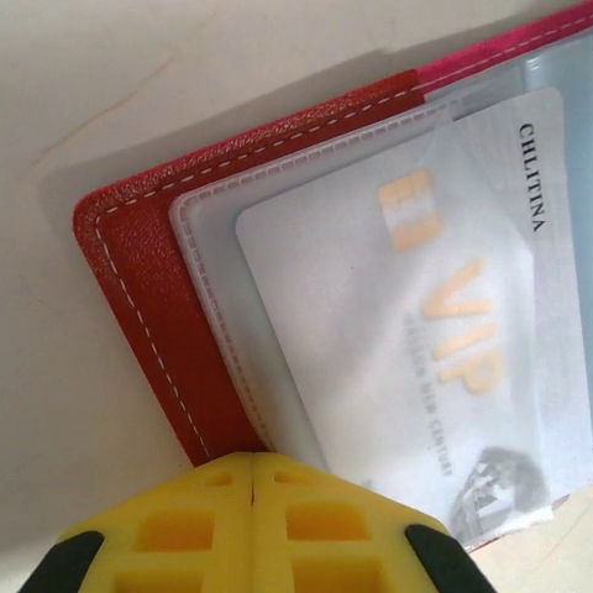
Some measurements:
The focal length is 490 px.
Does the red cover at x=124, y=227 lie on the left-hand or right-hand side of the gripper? left
